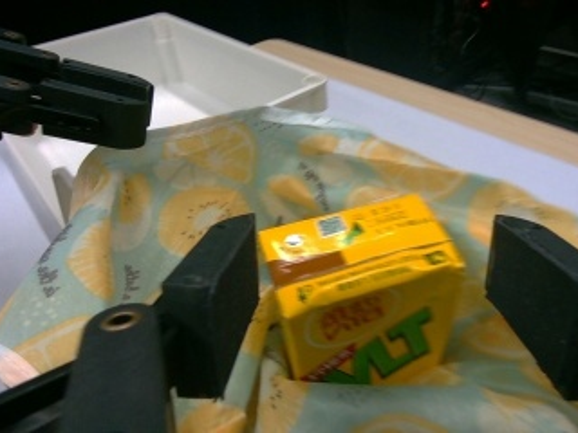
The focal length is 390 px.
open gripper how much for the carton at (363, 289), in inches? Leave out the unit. 2.5
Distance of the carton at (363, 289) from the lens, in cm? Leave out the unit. 12.7
